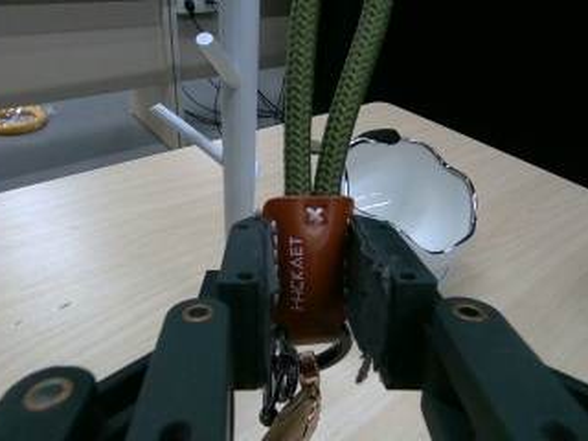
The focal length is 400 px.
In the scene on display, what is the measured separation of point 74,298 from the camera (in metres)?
0.315

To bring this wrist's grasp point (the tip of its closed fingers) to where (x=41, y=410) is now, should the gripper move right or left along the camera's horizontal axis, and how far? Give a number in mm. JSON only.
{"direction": "left", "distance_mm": 38}

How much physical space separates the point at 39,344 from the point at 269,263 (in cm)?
27.2

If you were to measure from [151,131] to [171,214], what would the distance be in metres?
1.664

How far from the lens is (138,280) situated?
337 mm

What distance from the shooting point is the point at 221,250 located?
1.238 feet

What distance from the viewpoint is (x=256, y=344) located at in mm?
76

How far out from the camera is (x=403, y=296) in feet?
0.243

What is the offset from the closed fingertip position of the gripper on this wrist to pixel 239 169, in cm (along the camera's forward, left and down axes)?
(12.0, 3.7, -3.7)

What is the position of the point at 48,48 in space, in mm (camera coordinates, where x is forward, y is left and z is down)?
(1283, 816, -572)

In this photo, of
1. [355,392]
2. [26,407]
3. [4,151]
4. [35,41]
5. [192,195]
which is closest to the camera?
[26,407]

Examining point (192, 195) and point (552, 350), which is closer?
point (552, 350)

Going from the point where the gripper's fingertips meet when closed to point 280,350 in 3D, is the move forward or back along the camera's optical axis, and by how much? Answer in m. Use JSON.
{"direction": "back", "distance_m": 0.019}

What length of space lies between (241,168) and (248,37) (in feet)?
0.235

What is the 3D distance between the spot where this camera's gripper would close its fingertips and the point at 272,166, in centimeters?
41.0

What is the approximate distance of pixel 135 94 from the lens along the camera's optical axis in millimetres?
1918

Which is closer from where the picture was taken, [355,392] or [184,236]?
[355,392]

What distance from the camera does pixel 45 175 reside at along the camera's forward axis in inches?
60.88

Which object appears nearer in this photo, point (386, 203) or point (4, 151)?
point (386, 203)

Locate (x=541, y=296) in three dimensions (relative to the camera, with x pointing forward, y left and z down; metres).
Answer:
(0.371, -0.225, 0.070)

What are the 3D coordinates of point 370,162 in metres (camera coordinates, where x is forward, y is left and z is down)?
(0.367, -0.069, -0.053)

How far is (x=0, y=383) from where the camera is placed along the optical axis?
25.1 centimetres

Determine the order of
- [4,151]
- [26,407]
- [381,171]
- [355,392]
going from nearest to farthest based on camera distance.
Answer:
[26,407], [355,392], [381,171], [4,151]

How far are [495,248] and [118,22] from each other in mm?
1459

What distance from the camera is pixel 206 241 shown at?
387 millimetres

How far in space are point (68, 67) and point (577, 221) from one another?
1.514 m

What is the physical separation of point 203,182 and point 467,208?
28.7cm
